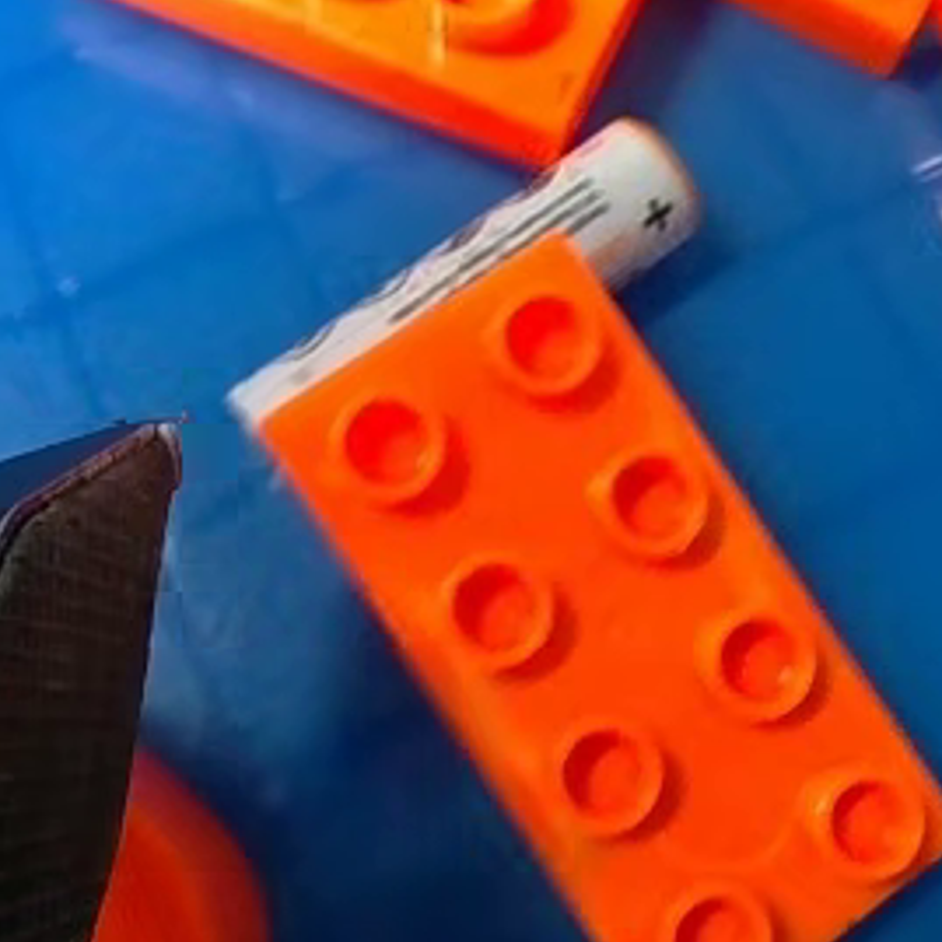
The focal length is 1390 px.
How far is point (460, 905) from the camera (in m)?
0.12
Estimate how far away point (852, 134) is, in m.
0.15
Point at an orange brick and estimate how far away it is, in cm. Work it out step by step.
Location: (607, 628)
Edges: (465, 742), (767, 540)
Apparent span = sqrt((767 - 465)**2 + (742 - 540)**2) = 363 px
Actual span ~ 3.1 cm
Depth = focal length * actual span / apparent span = 1390 * 3.1 / 363 = 11.9 cm
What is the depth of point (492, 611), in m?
0.12
